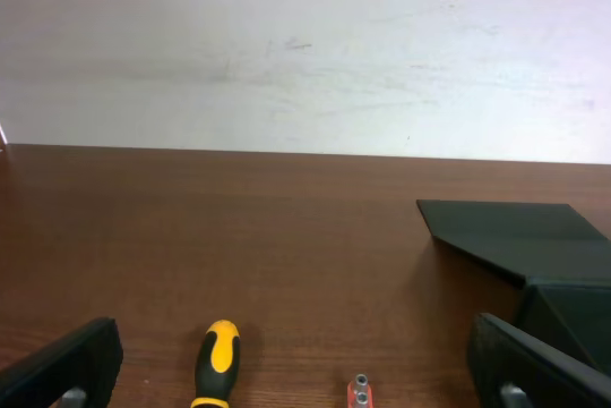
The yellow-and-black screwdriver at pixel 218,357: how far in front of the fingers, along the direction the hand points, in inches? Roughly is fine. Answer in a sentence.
In the gripper's forward direction, the gap from the tips to the yellow-and-black screwdriver at pixel 218,357 measures 4in.
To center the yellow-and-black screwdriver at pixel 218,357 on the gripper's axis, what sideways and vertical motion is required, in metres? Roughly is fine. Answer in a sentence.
The sideways and vertical offset from the gripper's axis to the yellow-and-black screwdriver at pixel 218,357 is 0.05m to the left and 0.13m down.
